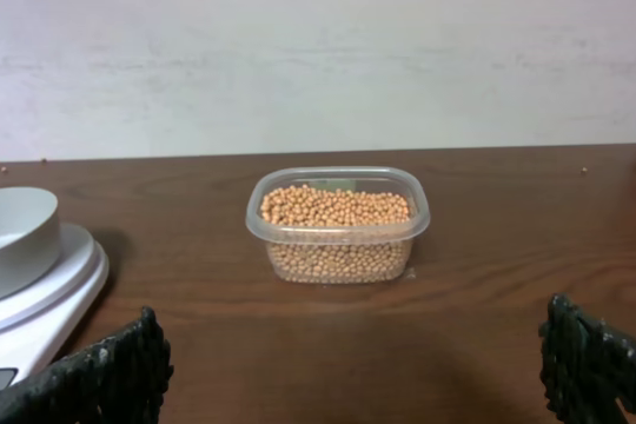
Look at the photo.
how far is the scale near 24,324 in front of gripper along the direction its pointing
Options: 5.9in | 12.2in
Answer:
5.9in
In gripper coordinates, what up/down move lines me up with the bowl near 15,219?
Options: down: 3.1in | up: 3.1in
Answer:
down: 3.1in
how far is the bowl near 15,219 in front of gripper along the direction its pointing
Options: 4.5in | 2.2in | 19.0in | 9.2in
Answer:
9.2in
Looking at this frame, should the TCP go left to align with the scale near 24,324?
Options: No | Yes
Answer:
Yes
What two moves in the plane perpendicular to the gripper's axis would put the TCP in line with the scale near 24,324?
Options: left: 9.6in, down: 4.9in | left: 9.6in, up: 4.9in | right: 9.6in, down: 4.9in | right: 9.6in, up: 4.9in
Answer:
left: 9.6in, down: 4.9in
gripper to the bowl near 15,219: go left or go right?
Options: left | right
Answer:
left
